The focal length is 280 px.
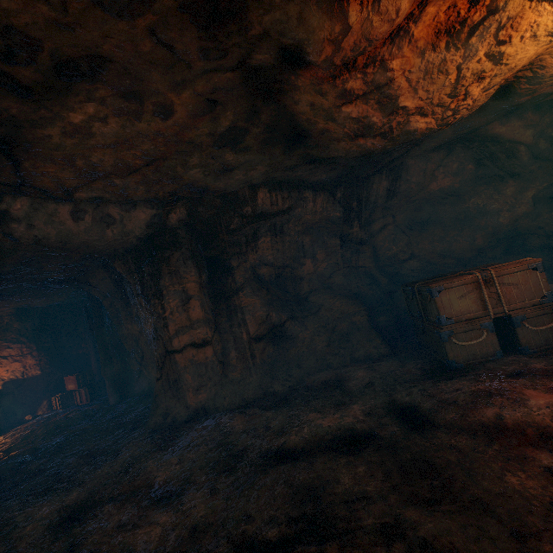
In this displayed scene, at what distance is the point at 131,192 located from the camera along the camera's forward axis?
582cm

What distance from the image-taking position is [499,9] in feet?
10.2

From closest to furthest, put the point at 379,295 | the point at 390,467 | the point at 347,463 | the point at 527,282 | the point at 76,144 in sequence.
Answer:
the point at 390,467, the point at 347,463, the point at 76,144, the point at 527,282, the point at 379,295

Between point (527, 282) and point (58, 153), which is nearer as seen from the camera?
point (58, 153)

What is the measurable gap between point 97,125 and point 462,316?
7.06 metres

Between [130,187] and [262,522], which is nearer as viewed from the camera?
[262,522]

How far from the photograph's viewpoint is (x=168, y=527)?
314 centimetres

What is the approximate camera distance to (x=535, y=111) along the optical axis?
271 inches

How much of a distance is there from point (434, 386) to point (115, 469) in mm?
5805

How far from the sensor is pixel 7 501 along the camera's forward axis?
15.7 feet

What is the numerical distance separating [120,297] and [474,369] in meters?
9.44

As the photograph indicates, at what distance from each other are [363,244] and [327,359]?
13.1 feet

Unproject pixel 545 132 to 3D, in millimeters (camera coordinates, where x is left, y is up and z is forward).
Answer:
(-6814, 3642, 7000)

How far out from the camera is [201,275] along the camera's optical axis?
7.10m

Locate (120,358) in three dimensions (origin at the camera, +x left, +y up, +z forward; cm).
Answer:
(638, -334, 1131)

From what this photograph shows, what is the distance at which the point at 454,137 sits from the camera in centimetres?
740

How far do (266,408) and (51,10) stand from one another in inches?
252

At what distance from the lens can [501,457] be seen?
3.00 metres

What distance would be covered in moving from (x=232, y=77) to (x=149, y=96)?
1.12 m

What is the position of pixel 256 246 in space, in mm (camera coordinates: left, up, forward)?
(609, 895, 8297)

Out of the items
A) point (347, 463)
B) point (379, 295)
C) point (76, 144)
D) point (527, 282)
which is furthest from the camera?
point (379, 295)

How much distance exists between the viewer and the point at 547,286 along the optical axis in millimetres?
5234

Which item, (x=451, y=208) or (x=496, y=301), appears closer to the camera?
(x=496, y=301)
